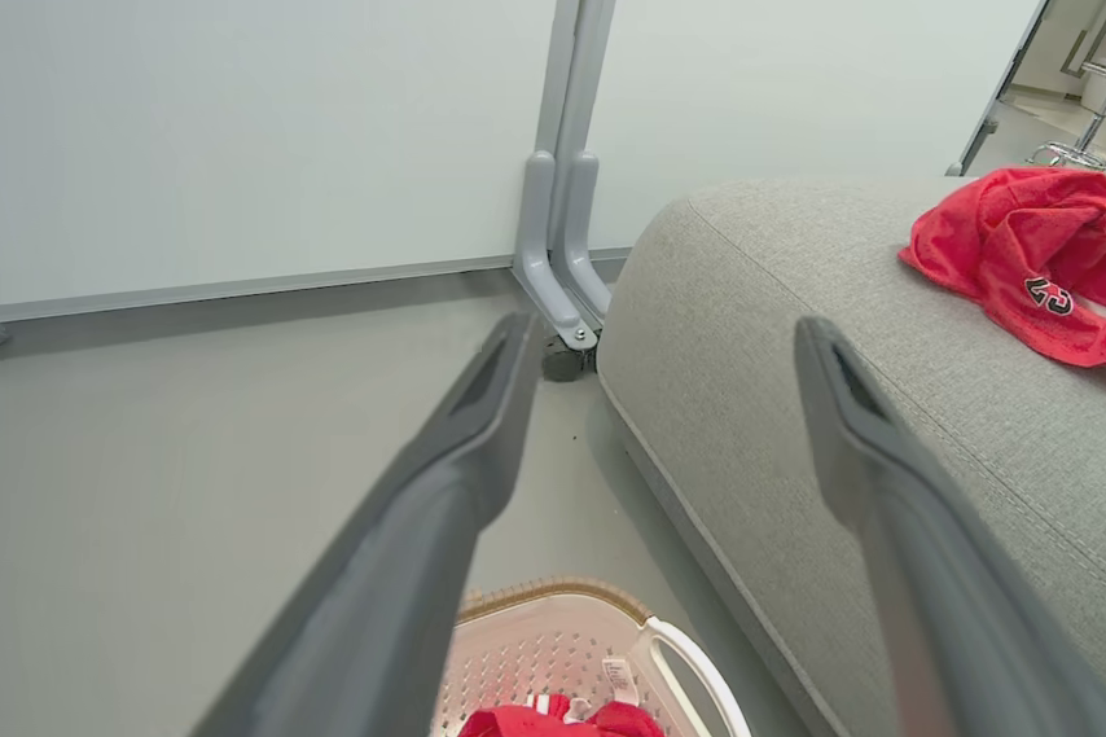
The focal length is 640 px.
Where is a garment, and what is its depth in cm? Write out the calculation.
Pixel: (1036, 241)
Edges: (1016, 336), (1098, 173)
Span in pixels = sqrt((1098 - 1016)^2 + (336 - 173)^2) = 182 px
Physical span: about 12.2 cm
Distance = focal length * physical span / span in pixels = 640 * 12.2 / 182 = 42.9 cm
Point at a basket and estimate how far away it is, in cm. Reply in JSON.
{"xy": [535, 636], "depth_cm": 43.6}
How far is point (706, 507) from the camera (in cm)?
52.3
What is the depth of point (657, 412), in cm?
57.0
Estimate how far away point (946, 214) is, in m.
0.468
